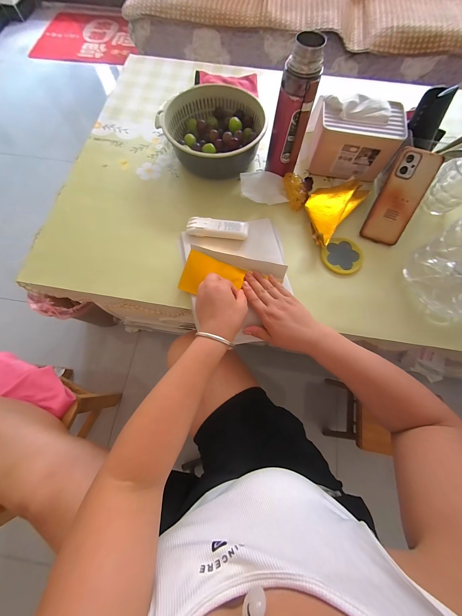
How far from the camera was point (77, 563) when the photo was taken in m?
0.193

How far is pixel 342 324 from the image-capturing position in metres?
0.421

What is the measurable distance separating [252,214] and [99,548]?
0.548 m

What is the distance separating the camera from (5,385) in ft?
1.864

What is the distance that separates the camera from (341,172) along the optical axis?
0.507 metres

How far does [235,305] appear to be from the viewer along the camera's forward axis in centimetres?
34.9

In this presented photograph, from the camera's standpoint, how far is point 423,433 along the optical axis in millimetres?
294

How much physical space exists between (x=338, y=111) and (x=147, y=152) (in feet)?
1.434

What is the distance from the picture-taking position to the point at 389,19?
867 mm

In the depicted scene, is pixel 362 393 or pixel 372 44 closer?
pixel 362 393

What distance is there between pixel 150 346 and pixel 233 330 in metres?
0.688

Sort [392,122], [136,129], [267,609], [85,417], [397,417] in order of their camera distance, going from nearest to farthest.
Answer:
1. [267,609]
2. [397,417]
3. [392,122]
4. [136,129]
5. [85,417]

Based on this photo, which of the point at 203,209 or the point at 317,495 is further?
the point at 203,209

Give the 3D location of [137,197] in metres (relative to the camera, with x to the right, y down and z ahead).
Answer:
(-0.216, -0.255, 0.511)

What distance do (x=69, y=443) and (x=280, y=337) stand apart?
1.620 feet

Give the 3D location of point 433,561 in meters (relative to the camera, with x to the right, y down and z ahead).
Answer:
(0.163, 0.204, 0.179)

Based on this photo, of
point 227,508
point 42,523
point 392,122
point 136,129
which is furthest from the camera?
point 136,129

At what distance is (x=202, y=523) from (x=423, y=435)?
0.305 meters

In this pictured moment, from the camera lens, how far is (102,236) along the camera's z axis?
487 millimetres

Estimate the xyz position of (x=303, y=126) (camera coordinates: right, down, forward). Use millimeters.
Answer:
(136, -342, 418)

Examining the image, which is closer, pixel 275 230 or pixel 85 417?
pixel 275 230

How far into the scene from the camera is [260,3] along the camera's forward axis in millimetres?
859

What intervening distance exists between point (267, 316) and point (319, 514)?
258mm
